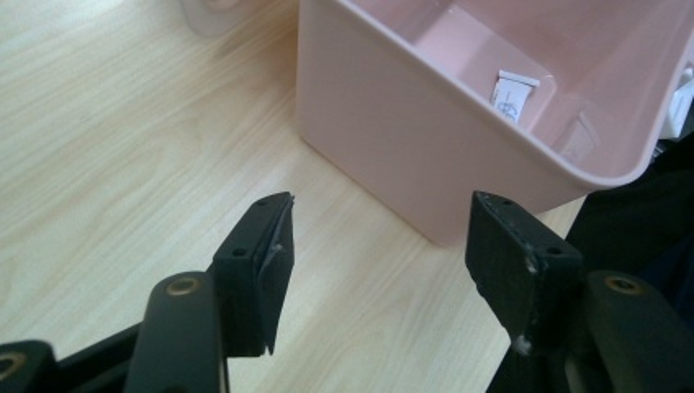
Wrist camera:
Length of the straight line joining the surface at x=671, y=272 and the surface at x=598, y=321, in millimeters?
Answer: about 357 mm
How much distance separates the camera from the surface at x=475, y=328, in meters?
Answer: about 0.226 m
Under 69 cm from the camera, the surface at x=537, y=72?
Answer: yes
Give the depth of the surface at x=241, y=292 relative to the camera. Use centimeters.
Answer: about 7.2 cm
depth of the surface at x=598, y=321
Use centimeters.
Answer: about 6.1 cm
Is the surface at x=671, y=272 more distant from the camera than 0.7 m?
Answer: no
